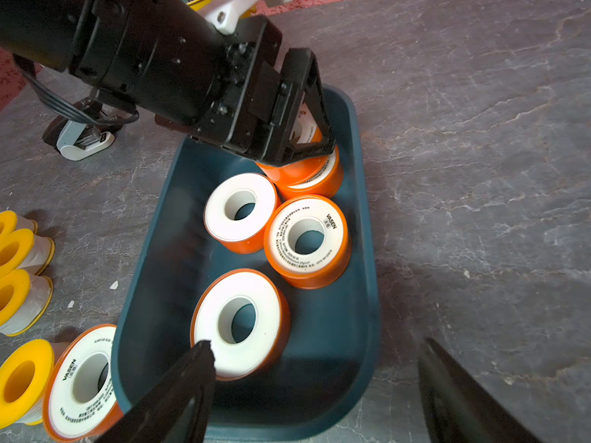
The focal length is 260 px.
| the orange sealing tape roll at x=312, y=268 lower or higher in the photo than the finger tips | higher |
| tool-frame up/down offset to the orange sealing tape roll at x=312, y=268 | 3.6 cm down |
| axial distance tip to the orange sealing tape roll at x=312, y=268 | 9.2 cm |
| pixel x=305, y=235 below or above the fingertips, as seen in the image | above |
